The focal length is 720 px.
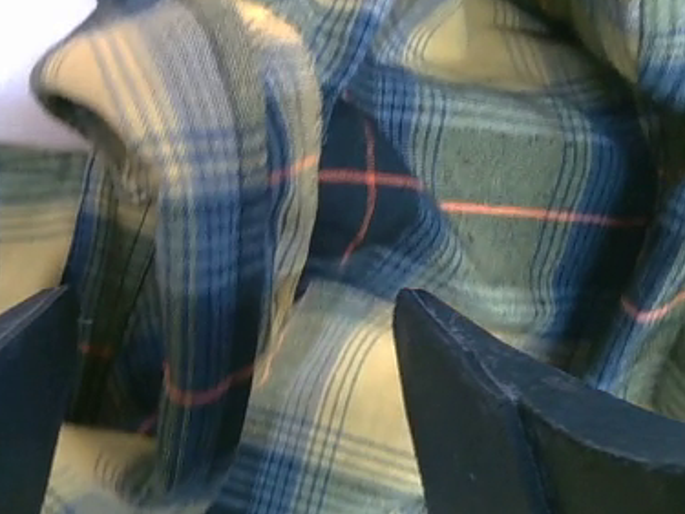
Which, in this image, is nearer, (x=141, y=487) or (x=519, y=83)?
(x=141, y=487)

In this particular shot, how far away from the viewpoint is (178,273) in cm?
11.6

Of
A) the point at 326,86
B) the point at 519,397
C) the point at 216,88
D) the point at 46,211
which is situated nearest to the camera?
the point at 519,397

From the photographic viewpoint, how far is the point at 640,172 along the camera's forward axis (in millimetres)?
203

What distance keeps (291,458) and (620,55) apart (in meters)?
0.133

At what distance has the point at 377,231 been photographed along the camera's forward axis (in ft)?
0.560

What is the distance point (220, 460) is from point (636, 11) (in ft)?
0.414

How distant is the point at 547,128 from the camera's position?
0.643 ft

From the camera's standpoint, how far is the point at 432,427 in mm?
128

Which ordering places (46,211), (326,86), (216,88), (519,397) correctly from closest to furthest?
(519,397) < (216,88) < (326,86) < (46,211)

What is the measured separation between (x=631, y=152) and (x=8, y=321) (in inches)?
6.48

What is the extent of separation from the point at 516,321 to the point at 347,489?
0.218 ft

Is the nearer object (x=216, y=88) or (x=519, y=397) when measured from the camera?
(x=519, y=397)

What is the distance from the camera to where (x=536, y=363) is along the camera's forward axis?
10.5 centimetres

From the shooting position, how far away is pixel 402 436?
20.9cm

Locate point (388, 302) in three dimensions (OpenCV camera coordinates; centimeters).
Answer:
(1.2, 1.2, 19.5)

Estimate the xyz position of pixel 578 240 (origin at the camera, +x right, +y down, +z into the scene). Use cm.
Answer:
(6.5, -0.5, 20.6)

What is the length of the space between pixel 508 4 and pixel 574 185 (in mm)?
56

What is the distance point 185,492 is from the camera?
0.139m

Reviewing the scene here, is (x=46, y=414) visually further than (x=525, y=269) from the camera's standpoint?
No

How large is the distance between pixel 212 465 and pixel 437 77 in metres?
0.115

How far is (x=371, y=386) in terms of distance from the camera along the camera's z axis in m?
0.206

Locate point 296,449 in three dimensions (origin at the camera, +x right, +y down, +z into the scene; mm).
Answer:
(-13, 54, 203)
